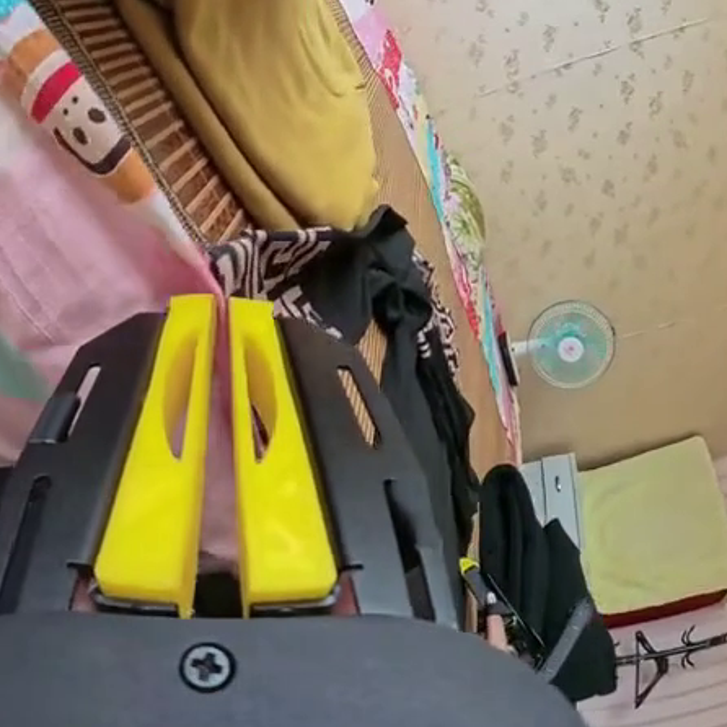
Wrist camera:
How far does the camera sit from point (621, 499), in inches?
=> 109.3 inches
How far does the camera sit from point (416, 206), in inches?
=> 37.4 inches
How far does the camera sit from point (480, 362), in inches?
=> 55.6 inches
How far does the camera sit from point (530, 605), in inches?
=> 35.0 inches
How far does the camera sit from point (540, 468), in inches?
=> 118.2 inches
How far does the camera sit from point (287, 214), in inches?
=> 12.7 inches
